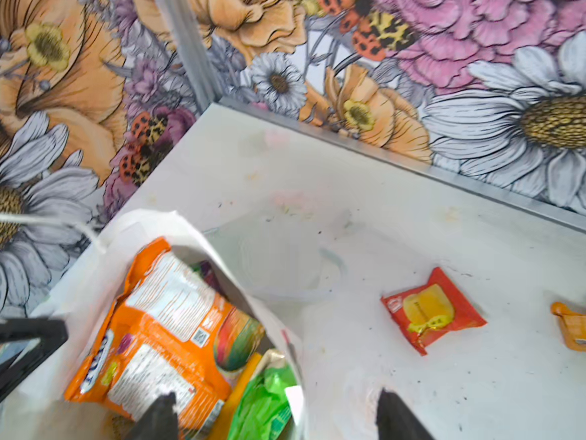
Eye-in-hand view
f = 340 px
### If a cloth were dragged sideways across the view toward the right, which would be the final one it met, the small red packet at (430,311) or the orange-white snack packet at (170,323)?
the small red packet

### To help someone find the orange-white snack packet at (170,323), should I tell them to look left of the small red packet at (430,311) in the image?
yes

### A list sorted from nearest to farthest from the camera puts the small red packet at (430,311) before the orange-white snack packet at (170,323). Is that order wrong or correct?
wrong

### In a nearest-first ordering of the small red packet at (430,311) and the orange-white snack packet at (170,323) by distance from the camera, would placing the orange-white snack packet at (170,323) second be correct or wrong?
wrong

